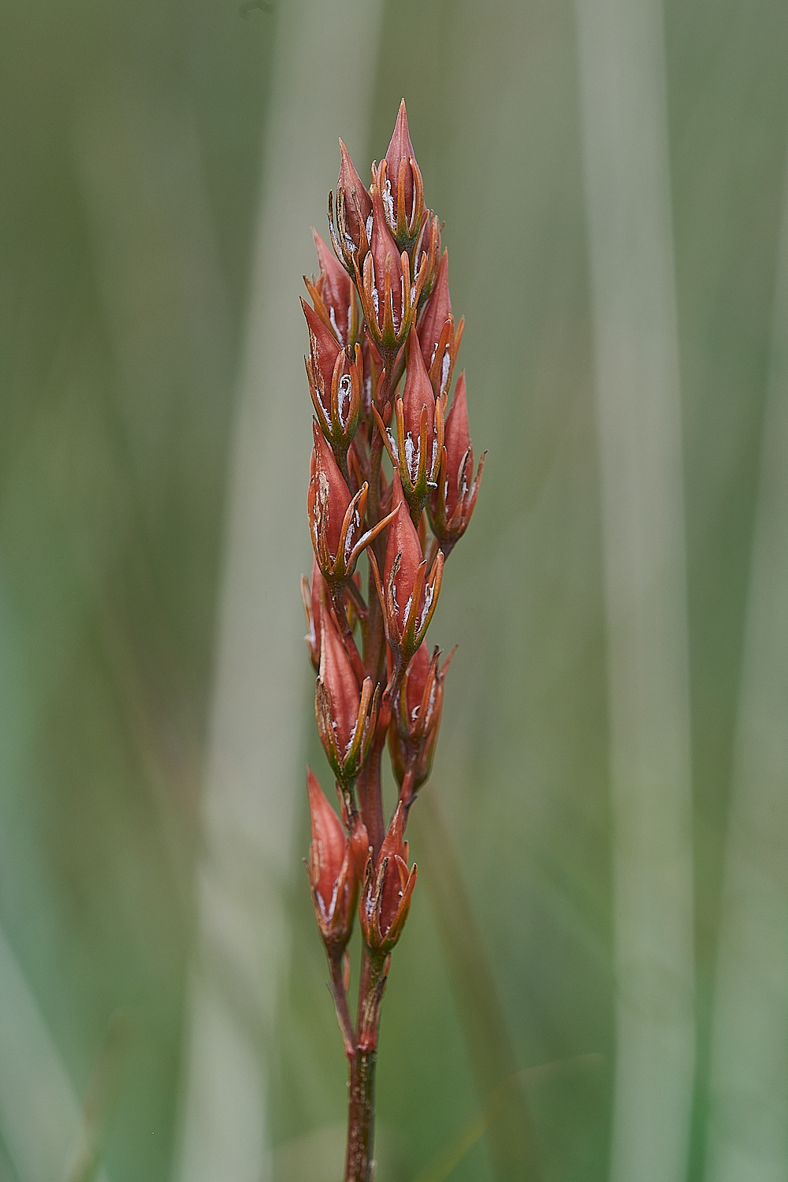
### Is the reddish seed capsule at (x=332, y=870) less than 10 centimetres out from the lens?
Yes

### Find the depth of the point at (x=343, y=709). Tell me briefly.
Looks like 6.4 centimetres.

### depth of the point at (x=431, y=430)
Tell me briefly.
Roughly 6.2 centimetres.

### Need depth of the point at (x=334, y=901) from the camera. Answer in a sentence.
It's about 6.5 centimetres away.

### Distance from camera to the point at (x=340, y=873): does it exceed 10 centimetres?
No

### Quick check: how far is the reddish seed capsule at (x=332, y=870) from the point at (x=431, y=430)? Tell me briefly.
Approximately 3.2 centimetres.

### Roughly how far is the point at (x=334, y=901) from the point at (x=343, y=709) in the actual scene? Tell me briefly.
1.4 centimetres

